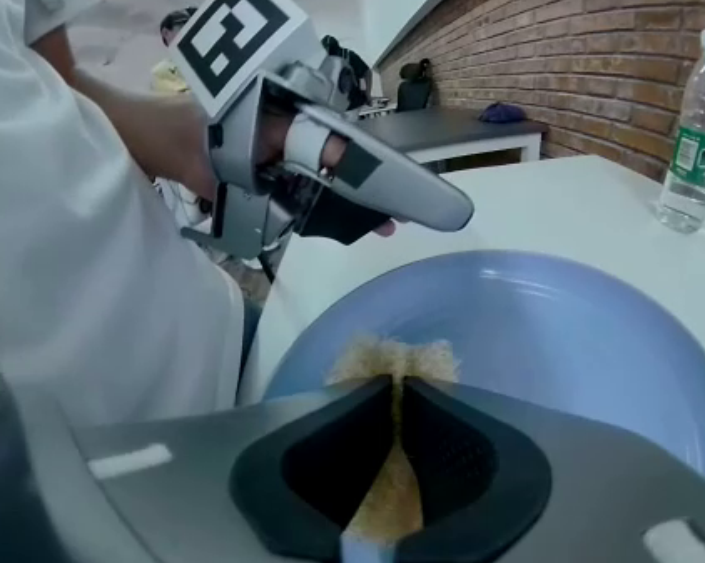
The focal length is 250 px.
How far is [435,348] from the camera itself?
0.12m

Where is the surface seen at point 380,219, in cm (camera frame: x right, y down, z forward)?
(1.8, -4.2, 16.9)

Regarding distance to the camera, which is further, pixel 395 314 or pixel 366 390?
pixel 395 314

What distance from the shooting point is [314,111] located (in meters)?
0.10

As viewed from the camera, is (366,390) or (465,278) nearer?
(366,390)

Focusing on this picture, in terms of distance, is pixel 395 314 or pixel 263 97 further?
pixel 395 314

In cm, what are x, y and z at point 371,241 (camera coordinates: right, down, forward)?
(2.1, -4.6, 28.5)

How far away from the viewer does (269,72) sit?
8.6cm

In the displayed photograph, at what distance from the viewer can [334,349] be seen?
0.17 metres

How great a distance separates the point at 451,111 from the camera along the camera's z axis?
3.772ft

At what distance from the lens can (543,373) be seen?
12.1 centimetres

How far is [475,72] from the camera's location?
0.93 metres

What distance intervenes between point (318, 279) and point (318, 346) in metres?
0.10

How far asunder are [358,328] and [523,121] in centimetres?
102.9

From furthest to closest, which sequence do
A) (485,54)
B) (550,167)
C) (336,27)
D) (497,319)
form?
(336,27) > (485,54) > (550,167) > (497,319)

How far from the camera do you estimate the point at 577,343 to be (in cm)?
11.8

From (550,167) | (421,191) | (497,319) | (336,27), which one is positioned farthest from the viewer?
(336,27)

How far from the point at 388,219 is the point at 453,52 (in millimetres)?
1667

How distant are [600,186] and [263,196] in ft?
1.44

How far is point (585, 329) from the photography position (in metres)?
0.12

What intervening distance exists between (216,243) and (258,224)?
0.04 m

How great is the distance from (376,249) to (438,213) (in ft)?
0.48

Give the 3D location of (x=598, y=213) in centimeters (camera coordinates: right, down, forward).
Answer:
(29.4, -7.6, 20.9)
